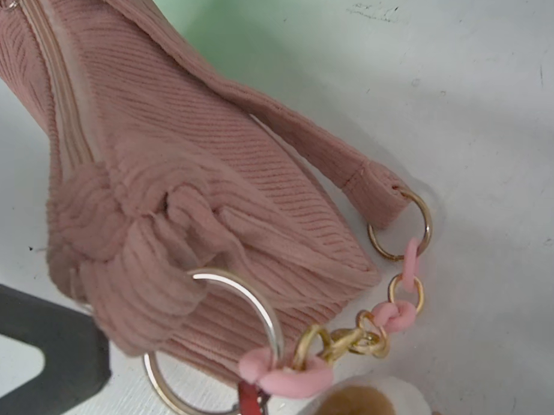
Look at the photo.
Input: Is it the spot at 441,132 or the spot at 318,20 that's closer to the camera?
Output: the spot at 441,132
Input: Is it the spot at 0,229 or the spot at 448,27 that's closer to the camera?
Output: the spot at 448,27
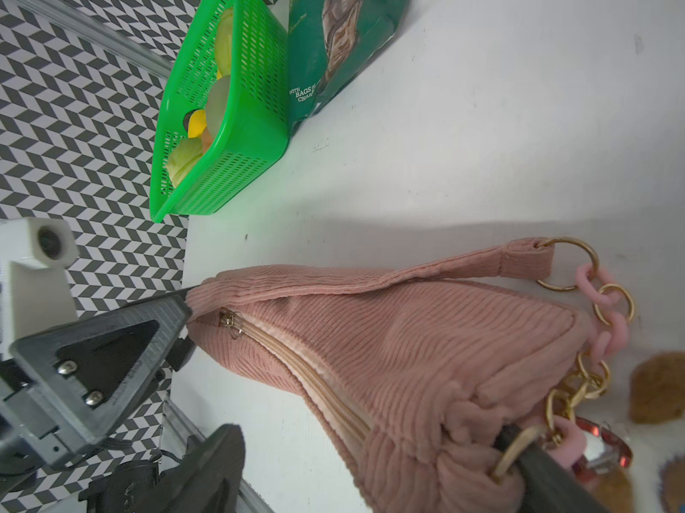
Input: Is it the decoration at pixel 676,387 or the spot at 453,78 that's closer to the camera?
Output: the decoration at pixel 676,387
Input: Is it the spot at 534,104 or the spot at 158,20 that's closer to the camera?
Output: the spot at 534,104
